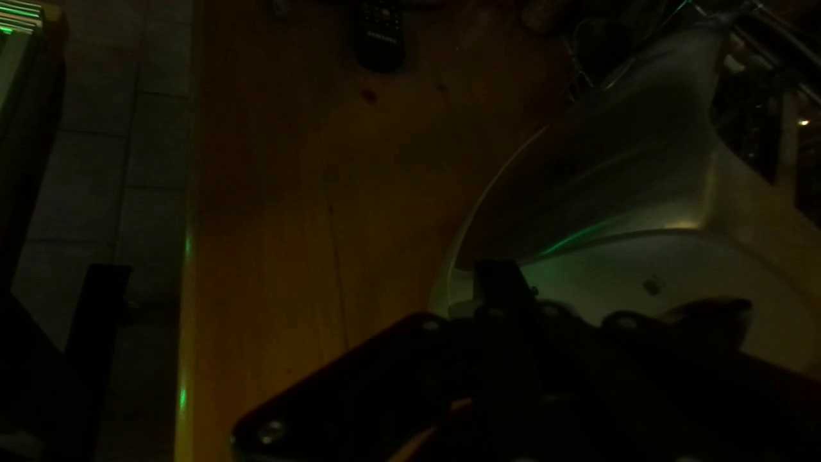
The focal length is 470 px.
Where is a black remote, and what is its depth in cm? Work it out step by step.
Position in the image: (377, 23)
Edges: (355, 36), (402, 36)
Apparent size = 402 - 355 = 47 px
True size ≈ 4.1 cm
Depth = focal length · true size / apparent size = 470 · 4.1 / 47 = 41.0 cm
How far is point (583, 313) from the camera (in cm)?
20.4
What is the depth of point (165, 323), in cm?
102.8
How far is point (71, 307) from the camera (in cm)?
97.8
